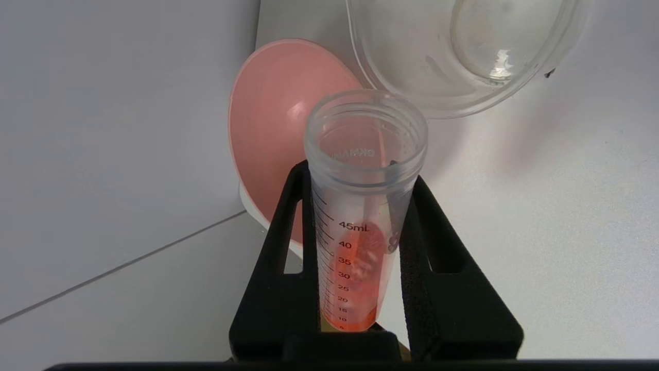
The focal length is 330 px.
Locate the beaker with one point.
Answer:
[453, 51]

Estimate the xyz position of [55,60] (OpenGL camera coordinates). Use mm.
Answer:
(-179, 81, -217)

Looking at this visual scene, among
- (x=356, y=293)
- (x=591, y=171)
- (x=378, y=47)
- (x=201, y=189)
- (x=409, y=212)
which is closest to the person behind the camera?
(x=409, y=212)

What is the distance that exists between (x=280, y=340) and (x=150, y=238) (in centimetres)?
34.0

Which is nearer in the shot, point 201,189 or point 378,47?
point 378,47

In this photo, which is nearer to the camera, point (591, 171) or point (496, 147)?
point (591, 171)

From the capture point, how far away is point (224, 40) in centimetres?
30.4

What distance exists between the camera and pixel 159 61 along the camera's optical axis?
26.9cm

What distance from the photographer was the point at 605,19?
17.0 centimetres

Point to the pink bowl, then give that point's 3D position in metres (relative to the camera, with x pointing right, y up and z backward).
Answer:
[267, 133], at (-0.051, 0.043, -0.291)

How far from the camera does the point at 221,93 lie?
33.1 cm

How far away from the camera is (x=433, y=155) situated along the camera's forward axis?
0.255 meters

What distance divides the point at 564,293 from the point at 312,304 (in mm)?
230

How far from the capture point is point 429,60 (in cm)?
23.0

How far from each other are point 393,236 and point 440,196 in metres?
0.168

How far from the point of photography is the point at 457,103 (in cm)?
23.0

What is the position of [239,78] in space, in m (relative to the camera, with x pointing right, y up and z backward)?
(-0.064, 0.078, -0.247)

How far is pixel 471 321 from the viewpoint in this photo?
6.6 cm

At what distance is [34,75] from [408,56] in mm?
250
